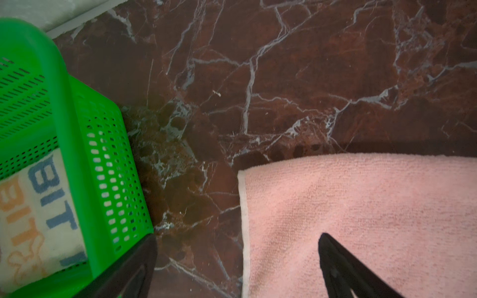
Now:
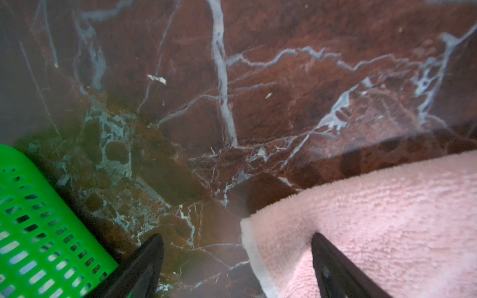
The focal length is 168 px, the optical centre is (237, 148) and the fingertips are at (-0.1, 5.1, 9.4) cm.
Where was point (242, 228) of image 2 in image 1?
[238, 177]
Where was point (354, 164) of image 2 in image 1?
[300, 154]
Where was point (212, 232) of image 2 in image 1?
[217, 183]
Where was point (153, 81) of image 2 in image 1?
[214, 94]
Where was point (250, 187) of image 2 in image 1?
[247, 157]
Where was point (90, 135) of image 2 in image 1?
[166, 110]
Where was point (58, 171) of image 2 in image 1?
[133, 126]
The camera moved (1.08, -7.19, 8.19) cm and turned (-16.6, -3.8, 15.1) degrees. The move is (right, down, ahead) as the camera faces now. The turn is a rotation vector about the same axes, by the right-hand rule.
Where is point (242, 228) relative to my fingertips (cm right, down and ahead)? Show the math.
In image 1: (238, 177)
Lens distortion: small
Corrected for the turn = (238, 177) rotated by (16.6, 3.8, -15.1) degrees = (250, 126)
Parallax in y = 126 − 228 = -102 px
Pixels from centre = 126 − 148 = -22 px
Depth = (focal length × move down − pixels from centre × move ahead) / parallax = (168 × (-7.19) − (-22) × 8.19) / (-102) = (-1207.92 − (-180.18)) / (-102) = -1027.74 / (-102) = 10.1 cm
Right of the camera ≈ 0.3 cm
Down from the camera ≈ 4.5 cm
Offset = (right, down, depth) − fingertips = (0.3, 4.5, 10.1) − (-0.1, 5.1, 9.4) = (0.4, -0.6, 0.7) cm
Would the fingertips close on that exact spot? maybe
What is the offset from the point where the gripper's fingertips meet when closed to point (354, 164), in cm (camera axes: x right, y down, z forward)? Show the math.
In image 1: (300, 154)
Lens distortion: small
Corrected for the turn = (300, 154) rotated by (16.6, 3.8, -15.1) degrees = (309, 85)
Parallax in y = 85 − 164 = -79 px
Pixels from centre = 85 − 148 = -63 px
Depth = (focal length × move down − pixels from centre × move ahead) / parallax = (168 × (-7.19) − (-63) × 8.19) / (-79) = (-1207.92 − (-515.97)) / (-79) = -691.95 / (-79) = 8.8 cm
Right of the camera = (x − centre x) × depth / focal length = (354 − 237) × 8.8 / 168 = 6.1 cm
Down from the camera = (y − centre y) × depth / focal length = (164 − 148) × 8.8 / 168 = 0.8 cm
Offset = (right, down, depth) − fingertips = (6.1, 0.8, 8.8) − (-0.1, 5.1, 9.4) = (6.2, -4.3, -0.6) cm
Would the fingertips close on that exact spot? no
